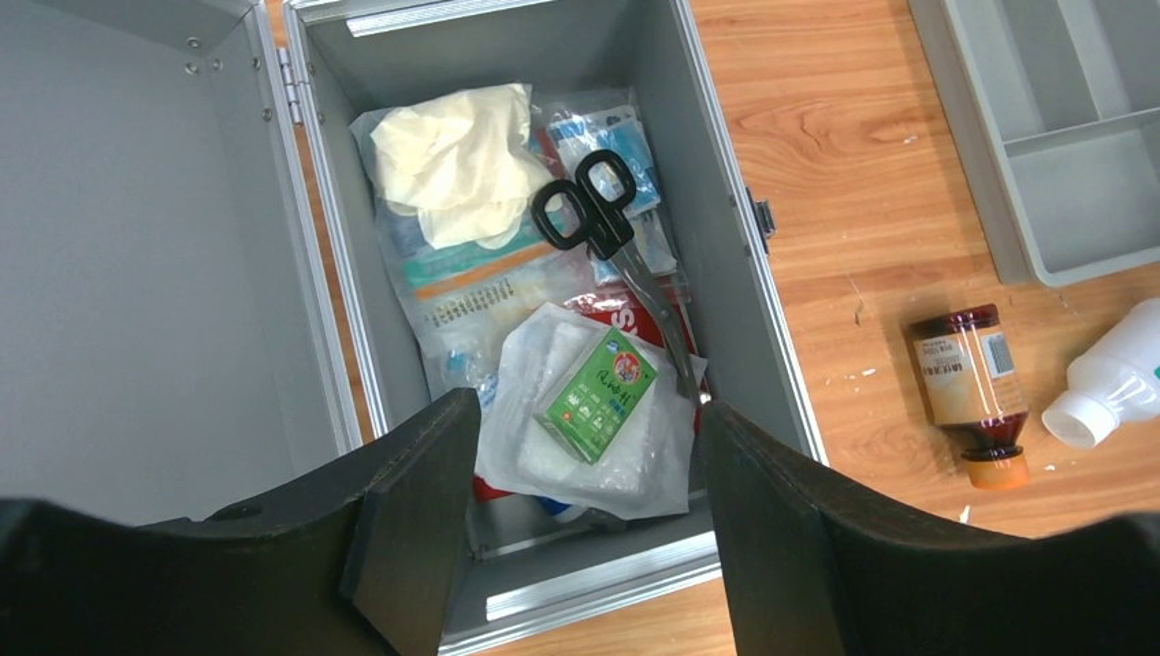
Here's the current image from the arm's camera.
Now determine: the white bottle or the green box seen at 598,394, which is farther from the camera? the white bottle
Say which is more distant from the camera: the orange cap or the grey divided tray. the grey divided tray
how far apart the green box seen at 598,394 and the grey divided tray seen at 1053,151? roughly 34.9cm
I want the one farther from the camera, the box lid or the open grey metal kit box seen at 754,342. the open grey metal kit box
